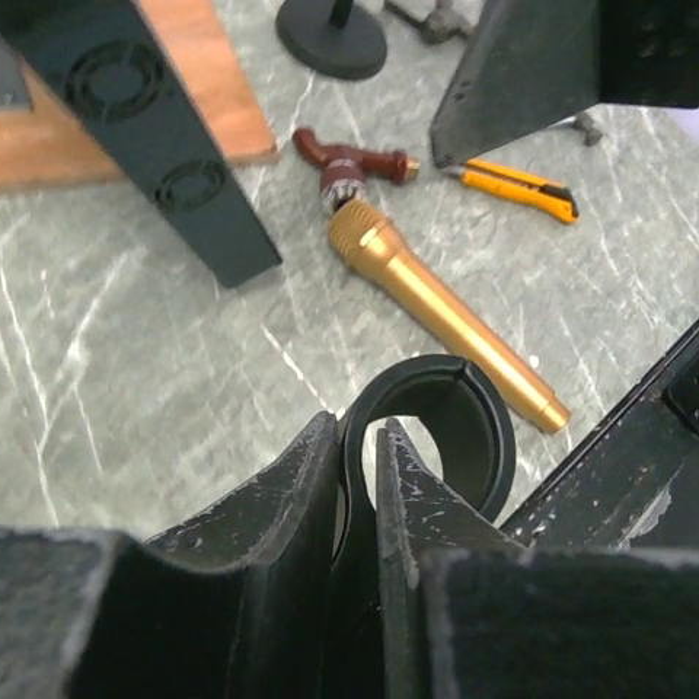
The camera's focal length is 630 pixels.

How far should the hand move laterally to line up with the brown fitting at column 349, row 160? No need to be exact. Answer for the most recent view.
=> 26 mm to the left.
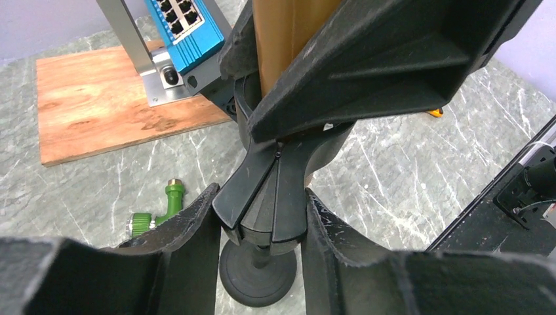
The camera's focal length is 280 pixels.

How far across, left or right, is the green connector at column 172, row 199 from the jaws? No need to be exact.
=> 150 mm to the left.
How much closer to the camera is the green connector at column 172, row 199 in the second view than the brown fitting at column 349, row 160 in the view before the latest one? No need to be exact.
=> 93 mm.
